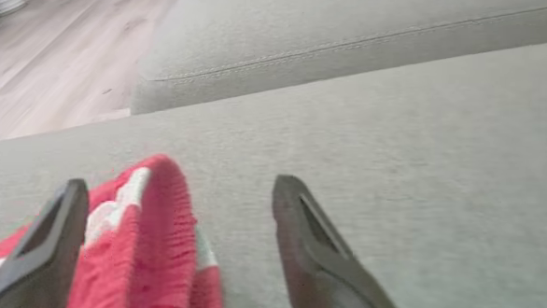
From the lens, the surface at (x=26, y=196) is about 276 millimeters away.
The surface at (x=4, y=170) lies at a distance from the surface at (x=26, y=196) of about 65 millimeters.
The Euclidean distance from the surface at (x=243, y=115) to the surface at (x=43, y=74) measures 1617 millimeters.
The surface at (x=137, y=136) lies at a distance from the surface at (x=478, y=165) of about 210 millimeters.
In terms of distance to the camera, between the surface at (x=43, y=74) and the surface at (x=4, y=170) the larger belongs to the surface at (x=43, y=74).
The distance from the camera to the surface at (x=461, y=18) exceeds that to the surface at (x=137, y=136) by 150 millimeters.
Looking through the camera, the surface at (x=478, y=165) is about 224 millimeters away.
